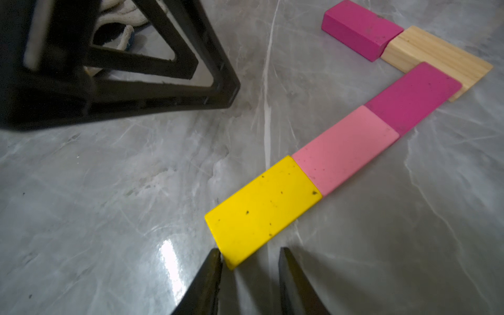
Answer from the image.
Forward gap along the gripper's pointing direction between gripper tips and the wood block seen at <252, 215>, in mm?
10 millimetres.
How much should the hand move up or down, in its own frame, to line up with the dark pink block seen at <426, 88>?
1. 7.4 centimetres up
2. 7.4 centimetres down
1. 7.4 centimetres up
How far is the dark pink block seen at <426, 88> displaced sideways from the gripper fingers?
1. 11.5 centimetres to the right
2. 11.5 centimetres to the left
1. 11.5 centimetres to the right
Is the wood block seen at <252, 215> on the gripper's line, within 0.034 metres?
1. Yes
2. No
1. Yes
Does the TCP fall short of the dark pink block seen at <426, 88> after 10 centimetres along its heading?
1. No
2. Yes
1. No
